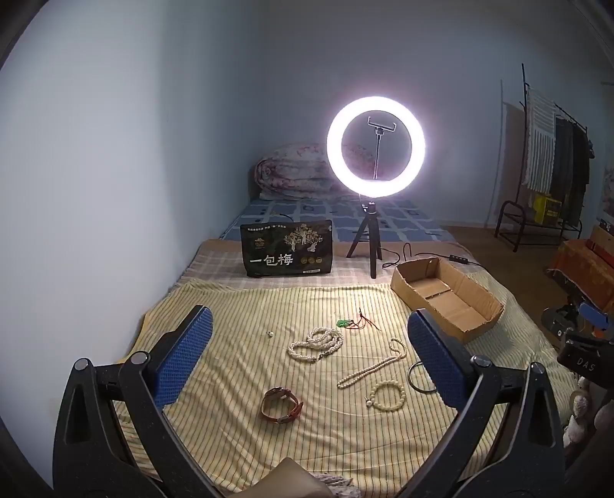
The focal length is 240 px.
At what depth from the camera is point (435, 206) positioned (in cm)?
191.8

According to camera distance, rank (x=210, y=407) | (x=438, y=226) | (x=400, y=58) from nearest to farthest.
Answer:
1. (x=210, y=407)
2. (x=438, y=226)
3. (x=400, y=58)

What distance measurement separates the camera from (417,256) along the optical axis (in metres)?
0.73

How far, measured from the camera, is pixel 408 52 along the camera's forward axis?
1331mm

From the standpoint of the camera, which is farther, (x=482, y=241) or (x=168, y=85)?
(x=482, y=241)

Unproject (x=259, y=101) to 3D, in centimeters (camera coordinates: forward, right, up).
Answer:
(141.5, -33.2, 97.5)

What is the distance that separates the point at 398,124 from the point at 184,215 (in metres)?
0.65

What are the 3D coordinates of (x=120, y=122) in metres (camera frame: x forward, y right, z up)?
(0.315, -0.373, 0.237)

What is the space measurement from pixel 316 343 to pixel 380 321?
0.15 meters

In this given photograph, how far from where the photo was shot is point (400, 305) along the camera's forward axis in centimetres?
51.0

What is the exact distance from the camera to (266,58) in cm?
142.0

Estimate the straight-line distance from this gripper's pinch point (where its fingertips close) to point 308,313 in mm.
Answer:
386

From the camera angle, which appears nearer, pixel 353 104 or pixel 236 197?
pixel 353 104

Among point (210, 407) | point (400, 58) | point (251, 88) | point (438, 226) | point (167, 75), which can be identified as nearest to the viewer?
point (210, 407)

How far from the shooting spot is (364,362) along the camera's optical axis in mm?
372

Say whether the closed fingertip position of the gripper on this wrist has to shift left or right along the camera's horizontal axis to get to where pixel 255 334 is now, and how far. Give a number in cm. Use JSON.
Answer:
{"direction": "left", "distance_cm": 10.2}

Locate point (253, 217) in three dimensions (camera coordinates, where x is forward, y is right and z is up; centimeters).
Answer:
(113.3, -26.1, 11.6)

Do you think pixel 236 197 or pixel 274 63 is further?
pixel 274 63

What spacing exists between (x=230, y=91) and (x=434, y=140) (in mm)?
1633

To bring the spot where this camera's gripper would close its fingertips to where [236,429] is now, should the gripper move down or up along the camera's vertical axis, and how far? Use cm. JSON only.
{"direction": "down", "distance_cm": 23.8}

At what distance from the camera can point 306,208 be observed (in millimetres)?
1231

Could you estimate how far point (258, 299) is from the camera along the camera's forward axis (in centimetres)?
53.2

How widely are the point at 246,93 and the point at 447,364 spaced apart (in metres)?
1.42

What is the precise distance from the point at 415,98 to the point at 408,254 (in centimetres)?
152.2

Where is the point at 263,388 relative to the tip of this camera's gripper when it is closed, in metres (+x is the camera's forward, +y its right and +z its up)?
(0.196, -0.071, -0.205)

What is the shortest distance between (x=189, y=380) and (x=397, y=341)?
1.289 feet

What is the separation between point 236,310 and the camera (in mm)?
493
